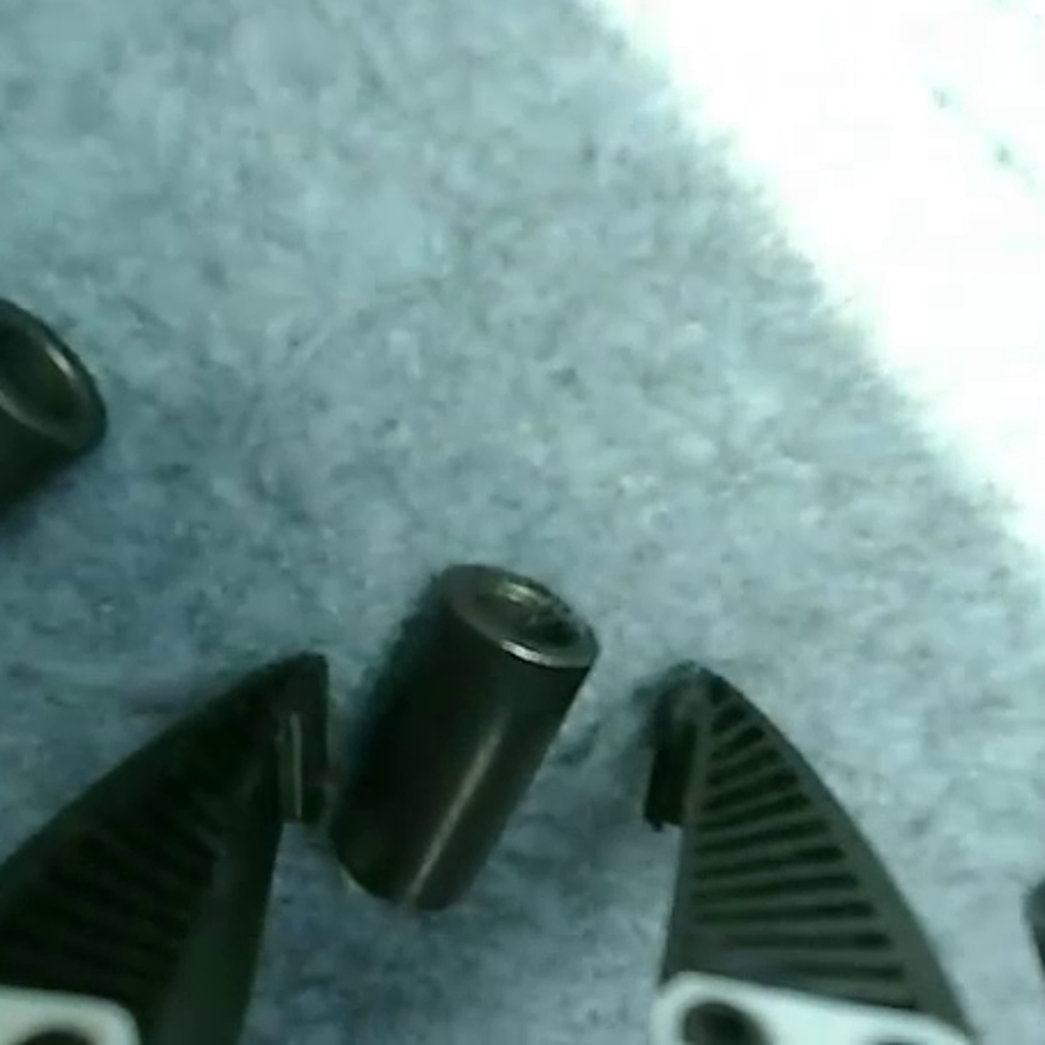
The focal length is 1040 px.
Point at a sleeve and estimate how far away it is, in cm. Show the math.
Pixel: (466, 735)
Edge pixels: (368, 890), (534, 581)
Size in the image = sqrt((534 - 368)^2 + (890 - 581)^2) = 351 px
True size ≈ 3.7 cm
Depth = focal length * true size / size in the image = 1040 * 3.7 / 351 = 11.0 cm
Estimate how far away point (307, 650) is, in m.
0.117
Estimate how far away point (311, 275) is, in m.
0.101
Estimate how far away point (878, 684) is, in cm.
11.8
